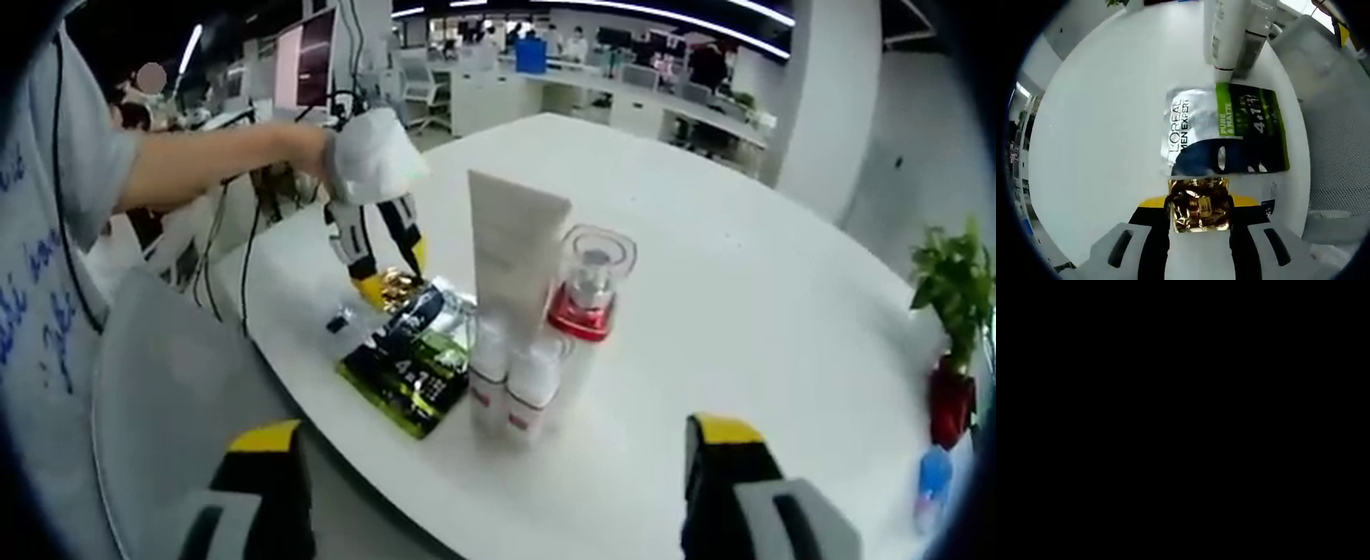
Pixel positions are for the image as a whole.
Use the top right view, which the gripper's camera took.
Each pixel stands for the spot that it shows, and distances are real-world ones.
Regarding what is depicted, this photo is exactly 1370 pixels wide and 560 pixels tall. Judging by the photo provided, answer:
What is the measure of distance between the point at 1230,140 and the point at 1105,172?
16.4 cm

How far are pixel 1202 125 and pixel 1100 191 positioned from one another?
0.16 meters

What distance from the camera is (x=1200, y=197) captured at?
11.9cm

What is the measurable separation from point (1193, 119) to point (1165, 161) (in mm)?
56

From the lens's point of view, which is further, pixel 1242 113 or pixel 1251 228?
pixel 1242 113

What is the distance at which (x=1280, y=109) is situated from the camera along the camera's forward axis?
0.469 ft

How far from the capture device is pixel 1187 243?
0.11 m

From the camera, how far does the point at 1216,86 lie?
14.9cm

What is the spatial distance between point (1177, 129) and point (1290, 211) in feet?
0.60

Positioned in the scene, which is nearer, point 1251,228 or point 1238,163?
point 1251,228

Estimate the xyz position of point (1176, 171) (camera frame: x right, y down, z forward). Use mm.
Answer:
(-19, 29, 127)

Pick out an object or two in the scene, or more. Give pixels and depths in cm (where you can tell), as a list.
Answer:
- white table [1101,134]: 14.3 cm
- tall white tube [1225,32]
- crinkled gold sachet [1199,211]: 11.5 cm
- grey bottle [1256,35]

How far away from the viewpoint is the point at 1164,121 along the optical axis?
142mm

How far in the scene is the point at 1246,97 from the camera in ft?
0.47

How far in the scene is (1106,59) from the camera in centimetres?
19.2

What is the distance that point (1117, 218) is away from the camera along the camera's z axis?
0.380 feet

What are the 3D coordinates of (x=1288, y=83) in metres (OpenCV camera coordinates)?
(0.169, -0.110, 0.155)

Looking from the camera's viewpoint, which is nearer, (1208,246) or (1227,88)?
(1208,246)
